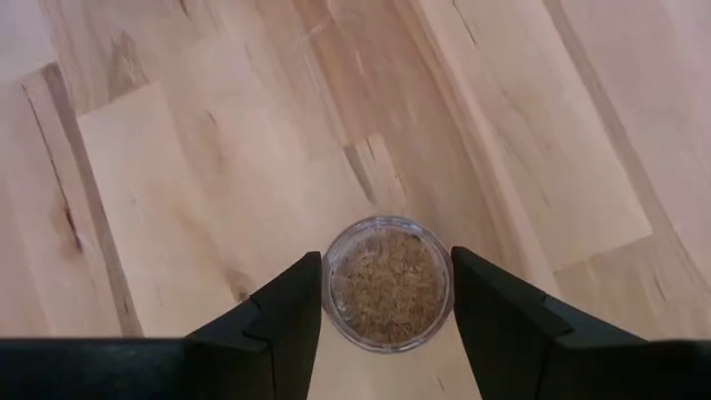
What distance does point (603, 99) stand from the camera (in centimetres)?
15.2

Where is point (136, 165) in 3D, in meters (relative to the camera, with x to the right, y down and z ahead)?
(-0.105, -0.018, 0.169)

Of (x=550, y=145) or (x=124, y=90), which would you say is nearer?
(x=550, y=145)

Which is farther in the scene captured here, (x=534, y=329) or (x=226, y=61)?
(x=226, y=61)

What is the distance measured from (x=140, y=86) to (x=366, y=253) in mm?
149

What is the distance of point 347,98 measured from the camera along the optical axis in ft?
0.532

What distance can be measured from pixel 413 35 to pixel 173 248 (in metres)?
0.146

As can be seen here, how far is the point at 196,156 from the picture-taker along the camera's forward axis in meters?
0.167

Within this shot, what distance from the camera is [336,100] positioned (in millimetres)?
163

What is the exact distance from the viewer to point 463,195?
15.4cm

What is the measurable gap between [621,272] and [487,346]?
0.335 ft

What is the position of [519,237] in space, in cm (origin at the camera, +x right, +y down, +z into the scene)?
(6.8, 1.4, 15.1)

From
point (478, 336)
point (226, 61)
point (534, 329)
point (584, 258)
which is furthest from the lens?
point (226, 61)

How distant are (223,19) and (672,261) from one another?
0.733 feet

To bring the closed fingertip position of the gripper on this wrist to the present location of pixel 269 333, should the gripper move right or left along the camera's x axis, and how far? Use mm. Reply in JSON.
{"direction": "left", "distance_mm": 25}

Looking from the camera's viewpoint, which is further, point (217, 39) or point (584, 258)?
point (217, 39)

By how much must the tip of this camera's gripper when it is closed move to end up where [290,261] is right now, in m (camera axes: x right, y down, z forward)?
(-0.040, 0.007, 0.050)

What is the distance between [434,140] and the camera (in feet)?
0.515

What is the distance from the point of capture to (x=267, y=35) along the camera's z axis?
6.62 inches

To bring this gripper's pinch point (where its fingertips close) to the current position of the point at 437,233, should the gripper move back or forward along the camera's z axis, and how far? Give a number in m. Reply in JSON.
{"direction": "forward", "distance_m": 0.044}

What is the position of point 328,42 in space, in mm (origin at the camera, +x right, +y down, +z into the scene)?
(-14, -74, 165)

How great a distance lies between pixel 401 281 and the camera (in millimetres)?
93

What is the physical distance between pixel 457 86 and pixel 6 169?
0.723ft

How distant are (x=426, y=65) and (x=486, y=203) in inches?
2.63

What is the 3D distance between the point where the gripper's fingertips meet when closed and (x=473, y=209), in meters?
0.061

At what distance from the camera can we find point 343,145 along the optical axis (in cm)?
16.1

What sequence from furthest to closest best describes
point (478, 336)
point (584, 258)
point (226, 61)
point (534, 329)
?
point (226, 61) > point (584, 258) > point (478, 336) > point (534, 329)
